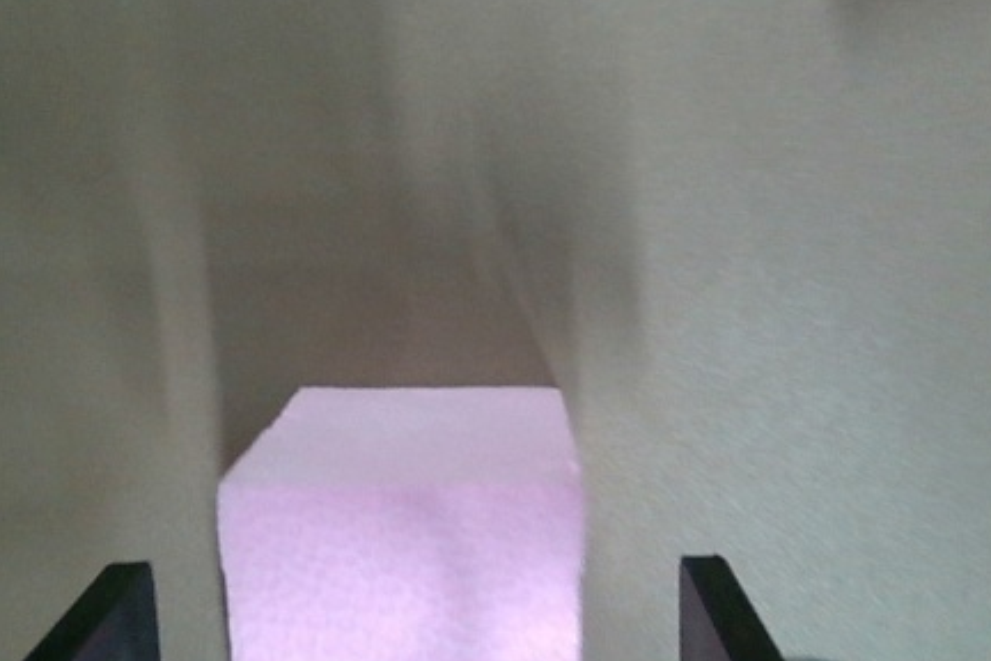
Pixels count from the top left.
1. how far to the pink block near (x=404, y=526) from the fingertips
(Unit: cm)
2.9 cm
